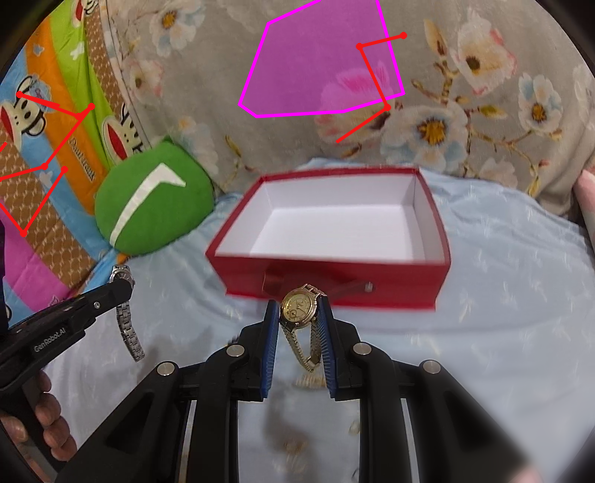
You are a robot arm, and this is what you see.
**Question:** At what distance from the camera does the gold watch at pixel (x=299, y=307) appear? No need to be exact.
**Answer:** ~119 mm

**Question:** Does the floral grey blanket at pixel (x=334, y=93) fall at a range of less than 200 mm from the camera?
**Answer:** no

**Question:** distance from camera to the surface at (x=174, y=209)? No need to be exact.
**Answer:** ~533 mm

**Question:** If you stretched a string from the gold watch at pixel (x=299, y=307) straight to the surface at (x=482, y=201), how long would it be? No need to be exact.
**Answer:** ~485 mm

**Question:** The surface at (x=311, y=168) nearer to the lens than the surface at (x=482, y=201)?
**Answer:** no

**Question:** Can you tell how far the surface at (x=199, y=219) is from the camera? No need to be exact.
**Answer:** ~584 mm

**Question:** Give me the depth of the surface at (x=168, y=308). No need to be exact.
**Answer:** ~360 mm

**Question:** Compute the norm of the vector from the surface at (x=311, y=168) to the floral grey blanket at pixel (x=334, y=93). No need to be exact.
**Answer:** ~193 mm

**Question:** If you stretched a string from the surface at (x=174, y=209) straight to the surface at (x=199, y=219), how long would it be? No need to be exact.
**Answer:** ~77 mm

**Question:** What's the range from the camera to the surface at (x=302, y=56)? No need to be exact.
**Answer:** ~330 mm

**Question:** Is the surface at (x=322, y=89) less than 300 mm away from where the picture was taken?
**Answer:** no

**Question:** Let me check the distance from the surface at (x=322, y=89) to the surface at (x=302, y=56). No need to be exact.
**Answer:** ~83 mm

